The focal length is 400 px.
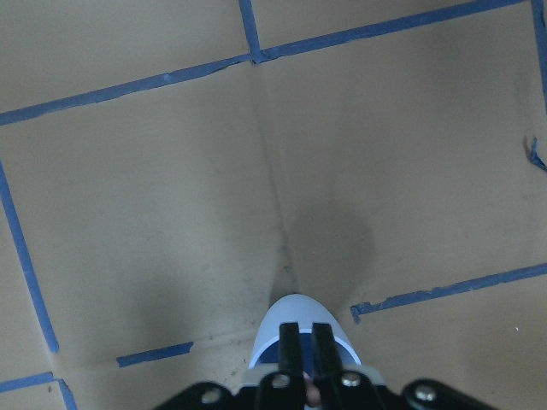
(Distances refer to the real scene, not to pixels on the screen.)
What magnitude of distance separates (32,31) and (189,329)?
29.3 cm

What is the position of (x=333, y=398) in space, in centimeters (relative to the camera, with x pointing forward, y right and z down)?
(11.1, 1.6, 5.5)

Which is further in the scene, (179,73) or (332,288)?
(332,288)

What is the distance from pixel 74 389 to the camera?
0.371 meters

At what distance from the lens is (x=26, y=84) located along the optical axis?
337 millimetres

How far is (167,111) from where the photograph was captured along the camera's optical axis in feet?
1.116

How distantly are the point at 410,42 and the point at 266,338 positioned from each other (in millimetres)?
266

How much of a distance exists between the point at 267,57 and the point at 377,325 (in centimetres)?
25.8

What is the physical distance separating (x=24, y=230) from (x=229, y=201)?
18.7 cm

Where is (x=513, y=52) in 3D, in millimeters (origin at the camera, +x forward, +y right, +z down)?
(334, 199, -128)

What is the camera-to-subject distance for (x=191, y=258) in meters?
0.356

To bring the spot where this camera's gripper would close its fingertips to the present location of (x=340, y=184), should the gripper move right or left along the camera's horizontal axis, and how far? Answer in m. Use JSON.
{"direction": "right", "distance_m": 0.044}

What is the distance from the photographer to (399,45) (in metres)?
0.333

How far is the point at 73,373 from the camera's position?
1.212 feet

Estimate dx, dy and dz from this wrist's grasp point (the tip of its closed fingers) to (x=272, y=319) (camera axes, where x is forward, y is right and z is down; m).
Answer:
(0.141, -0.016, 0.030)

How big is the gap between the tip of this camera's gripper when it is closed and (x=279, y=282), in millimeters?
199

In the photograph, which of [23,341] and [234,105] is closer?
[234,105]

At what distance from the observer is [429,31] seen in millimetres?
332

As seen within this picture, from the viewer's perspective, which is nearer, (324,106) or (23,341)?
(324,106)

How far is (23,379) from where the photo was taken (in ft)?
1.215

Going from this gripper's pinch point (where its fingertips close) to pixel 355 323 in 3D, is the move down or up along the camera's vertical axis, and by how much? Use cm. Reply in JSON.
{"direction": "down", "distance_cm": 5.1}

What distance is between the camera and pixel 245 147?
0.344m

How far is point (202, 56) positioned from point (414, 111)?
0.186m

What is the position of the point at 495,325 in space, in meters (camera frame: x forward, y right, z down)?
(0.363, 0.200, 0.114)

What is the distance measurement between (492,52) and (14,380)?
1.721ft
